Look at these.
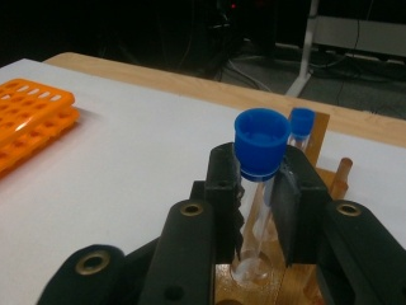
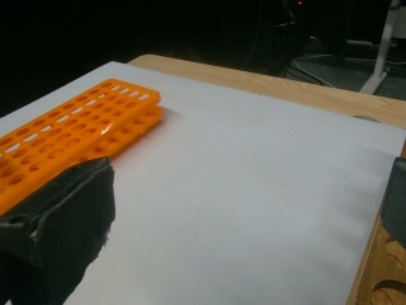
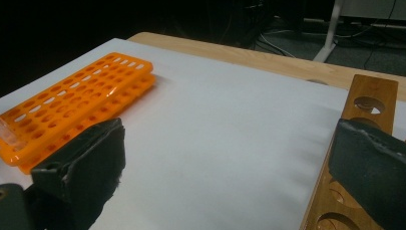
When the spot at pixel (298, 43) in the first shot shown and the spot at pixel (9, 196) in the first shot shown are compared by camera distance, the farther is the spot at pixel (298, 43) in the first shot shown.
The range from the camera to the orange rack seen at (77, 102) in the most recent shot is 1.1 ft.
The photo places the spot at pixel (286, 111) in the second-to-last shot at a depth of 1.3 ft.
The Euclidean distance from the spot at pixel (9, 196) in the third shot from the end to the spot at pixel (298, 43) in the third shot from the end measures 7.0 ft.
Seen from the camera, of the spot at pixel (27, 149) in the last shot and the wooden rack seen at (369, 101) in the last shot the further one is the spot at pixel (27, 149) in the last shot.
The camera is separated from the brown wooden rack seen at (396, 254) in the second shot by 0.4 ft.
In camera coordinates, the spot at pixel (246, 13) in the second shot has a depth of 4.7 ft.
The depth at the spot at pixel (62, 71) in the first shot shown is 1.8 ft.
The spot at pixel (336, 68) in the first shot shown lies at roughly 5.9 ft from the camera.
